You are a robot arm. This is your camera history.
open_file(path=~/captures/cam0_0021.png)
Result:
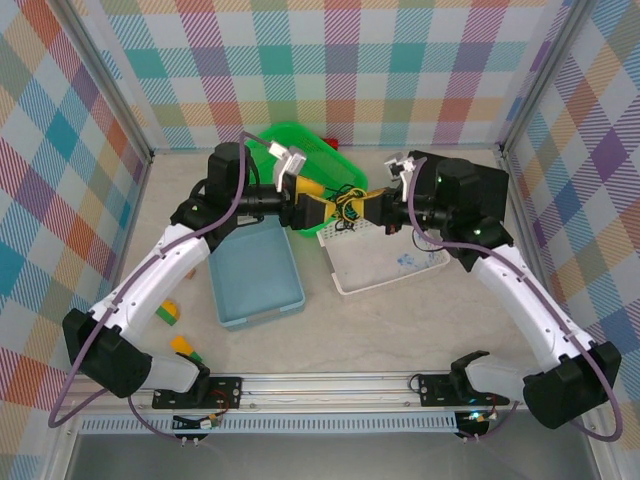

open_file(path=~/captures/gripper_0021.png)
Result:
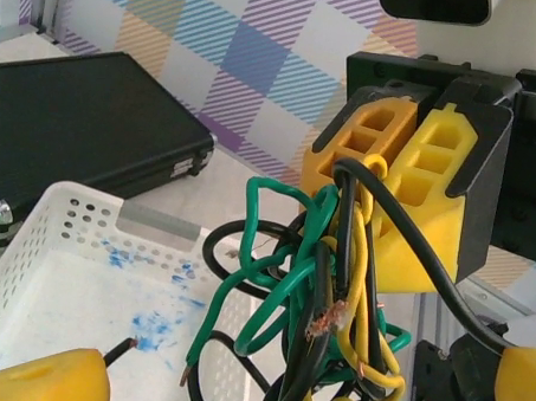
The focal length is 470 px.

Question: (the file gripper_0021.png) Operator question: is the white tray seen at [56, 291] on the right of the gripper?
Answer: No.

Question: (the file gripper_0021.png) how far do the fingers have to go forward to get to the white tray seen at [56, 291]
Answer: 29.2cm.

